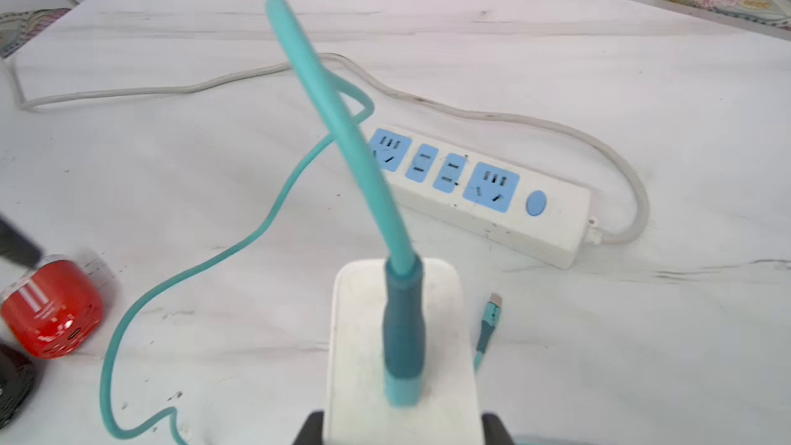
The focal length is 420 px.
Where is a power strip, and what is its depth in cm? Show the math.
Location: (528, 210)
Edges: (461, 227), (490, 156)
Size in the image = sqrt((490 - 461)^2 + (227 - 156)^2) = 77 px
Real size ≈ 5.7 cm
Depth = focal length * real size / size in the image = 420 * 5.7 / 77 = 31.1 cm
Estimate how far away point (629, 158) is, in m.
0.347
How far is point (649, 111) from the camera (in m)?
0.367
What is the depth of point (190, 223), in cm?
36.9
